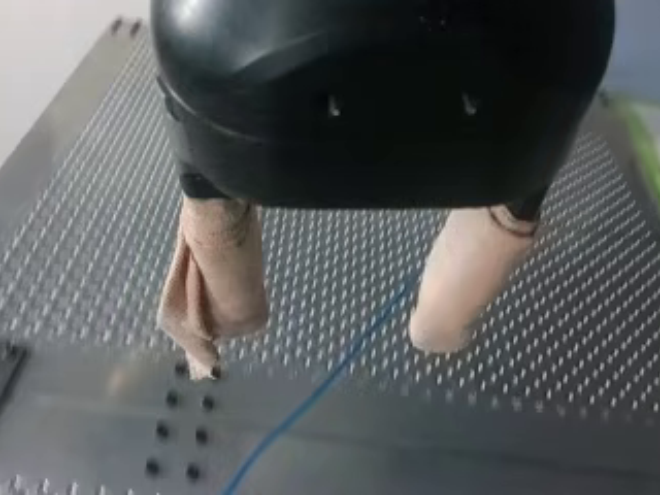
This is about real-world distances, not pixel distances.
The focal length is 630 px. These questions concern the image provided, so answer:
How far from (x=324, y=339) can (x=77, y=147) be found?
0.402 m

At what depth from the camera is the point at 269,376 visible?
1.790 ft

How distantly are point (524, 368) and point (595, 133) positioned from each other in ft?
1.763

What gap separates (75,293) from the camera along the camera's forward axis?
584mm

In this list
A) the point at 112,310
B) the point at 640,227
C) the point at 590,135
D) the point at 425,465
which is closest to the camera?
the point at 425,465

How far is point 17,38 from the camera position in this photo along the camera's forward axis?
140.6 cm

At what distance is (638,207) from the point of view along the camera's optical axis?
0.841 metres

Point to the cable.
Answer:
(312,394)

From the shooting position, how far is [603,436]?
0.551 m

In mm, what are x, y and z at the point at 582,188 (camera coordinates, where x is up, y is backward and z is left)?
(79, -859, -339)

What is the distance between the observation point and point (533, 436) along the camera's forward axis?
21.27 inches

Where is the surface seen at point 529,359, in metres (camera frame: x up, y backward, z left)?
(-0.108, -0.606, -0.191)

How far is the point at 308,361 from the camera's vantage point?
56.5 centimetres

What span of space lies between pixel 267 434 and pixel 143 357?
131 mm

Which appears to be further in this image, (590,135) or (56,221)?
(590,135)

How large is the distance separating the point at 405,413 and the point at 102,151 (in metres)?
0.480

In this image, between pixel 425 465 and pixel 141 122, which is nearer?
pixel 425 465

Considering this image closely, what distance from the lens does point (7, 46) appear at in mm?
1423
